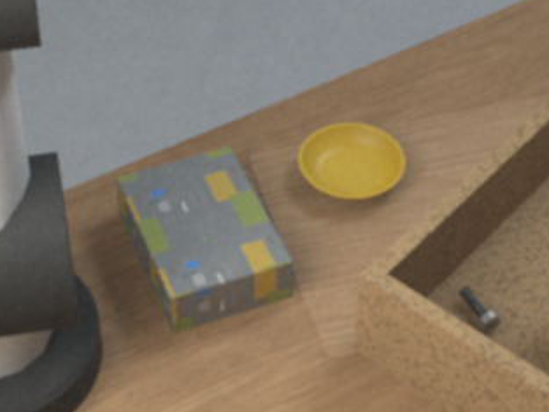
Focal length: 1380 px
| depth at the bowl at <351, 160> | 104.3 cm |
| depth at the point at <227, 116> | 199.2 cm |
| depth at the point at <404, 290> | 86.5 cm |
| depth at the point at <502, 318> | 94.3 cm |
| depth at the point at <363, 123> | 107.9 cm |
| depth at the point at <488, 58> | 113.3 cm |
